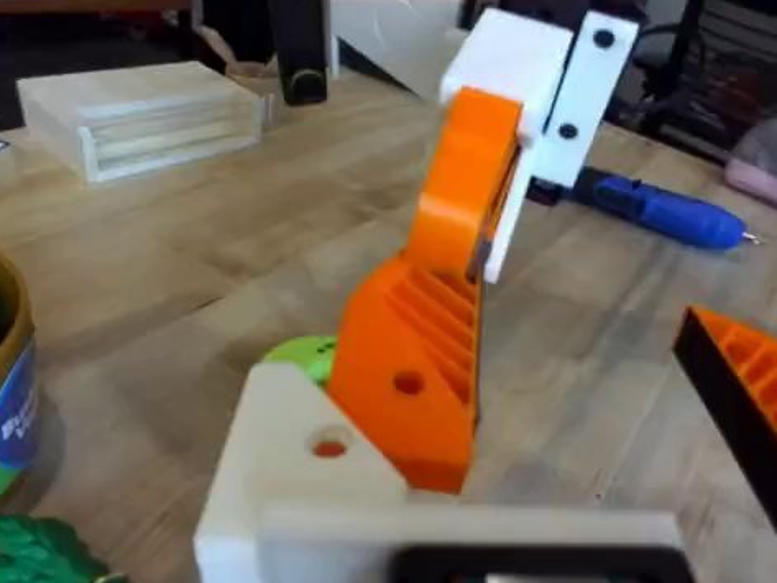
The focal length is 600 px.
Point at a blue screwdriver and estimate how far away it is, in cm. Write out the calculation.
Position in the image: (684, 217)
Opposite edges: (659, 232), (673, 192)
Apparent span = √((673 − 659)² + (232 − 192)²) = 42 px
Real span ≈ 4.5 cm
Depth = focal length × real span / apparent span = 600 × 4.5 / 42 = 64.3 cm
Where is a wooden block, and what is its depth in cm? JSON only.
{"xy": [125, 120], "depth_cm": 55.7}
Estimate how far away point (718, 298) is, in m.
0.584
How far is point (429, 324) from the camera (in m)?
0.155
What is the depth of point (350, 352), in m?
0.140
